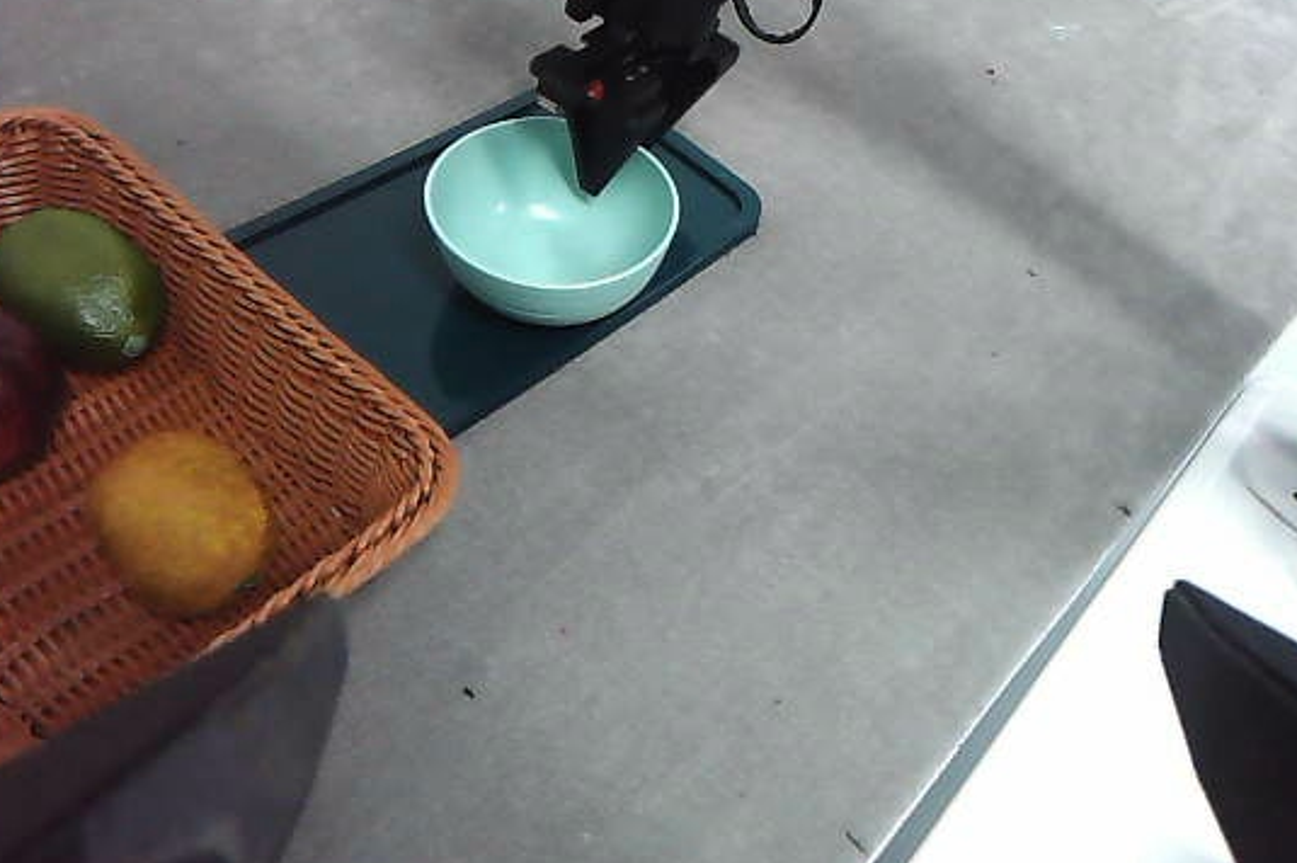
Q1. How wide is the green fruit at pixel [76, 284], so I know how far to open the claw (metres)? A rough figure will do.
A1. 0.05 m wide.

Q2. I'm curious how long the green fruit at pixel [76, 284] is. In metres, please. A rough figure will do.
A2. Somewhere around 0.08 m.

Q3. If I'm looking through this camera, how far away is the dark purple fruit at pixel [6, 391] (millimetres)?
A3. Maybe 412 mm.

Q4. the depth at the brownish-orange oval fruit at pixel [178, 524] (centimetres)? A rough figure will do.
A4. Looks like 39 cm.

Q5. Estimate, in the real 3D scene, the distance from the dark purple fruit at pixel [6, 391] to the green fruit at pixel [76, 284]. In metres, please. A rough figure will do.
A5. About 0.05 m, straight-line.

